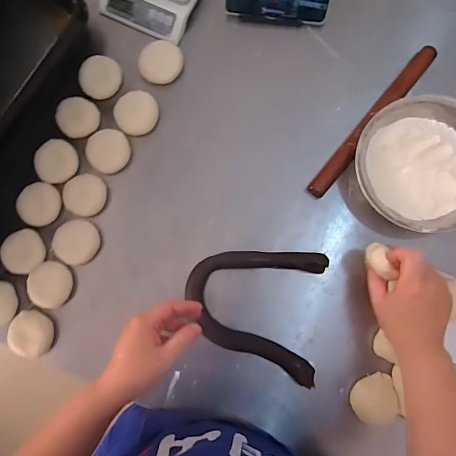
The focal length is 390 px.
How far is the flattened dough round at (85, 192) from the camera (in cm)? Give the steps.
Opposite edges: (62, 195), (107, 195)
True span ≈ 7.2 cm
Span in pixels = 107 - 62 = 45 px
Depth = focal length · true span / span in pixels = 390 · 7.2 / 45 = 62.4 cm
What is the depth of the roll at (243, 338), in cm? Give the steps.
Opposite edges: (190, 271), (325, 270)
True span ≈ 19.7 cm
Span in pixels = √((325 - 190)² + (271 - 270)²) = 135 px
Depth = focal length · true span / span in pixels = 390 · 19.7 / 135 = 56.9 cm
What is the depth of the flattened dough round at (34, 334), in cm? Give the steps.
Opposite edges: (6, 334), (55, 334)
True span ≈ 7.5 cm
Span in pixels = 55 - 6 = 49 px
Depth = focal length · true span / span in pixels = 390 · 7.5 / 49 = 59.7 cm
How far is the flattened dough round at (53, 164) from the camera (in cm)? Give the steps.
Opposite edges: (33, 161), (79, 161)
True span ≈ 7.3 cm
Span in pixels = 79 - 33 = 46 px
Depth = focal length · true span / span in pixels = 390 · 7.3 / 46 = 61.9 cm
